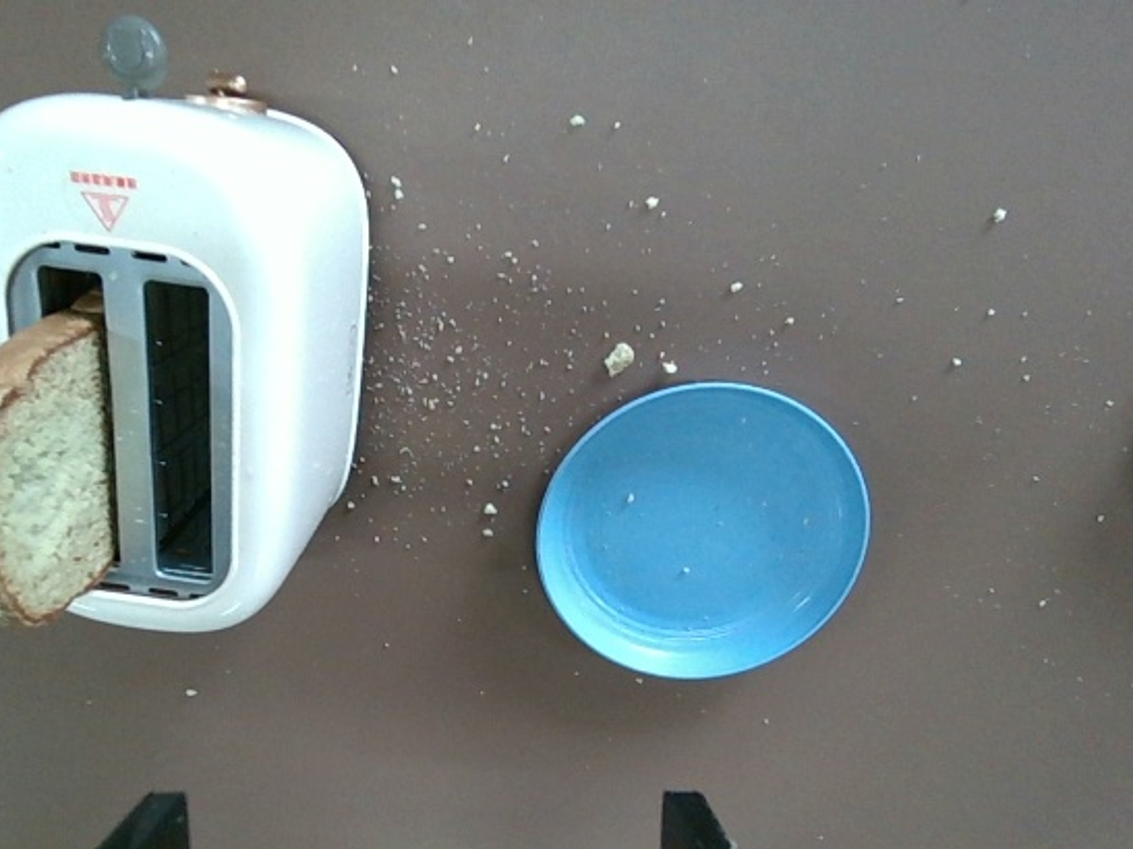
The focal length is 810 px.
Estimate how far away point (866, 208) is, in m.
0.426
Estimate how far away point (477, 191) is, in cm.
43.1
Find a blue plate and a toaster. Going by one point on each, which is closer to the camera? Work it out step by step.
Blue plate: at (705, 522), depth ≈ 49.7 cm
Toaster: at (208, 208), depth ≈ 28.8 cm
Comparison: 28.8 < 49.7
Answer: toaster
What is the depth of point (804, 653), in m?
0.539
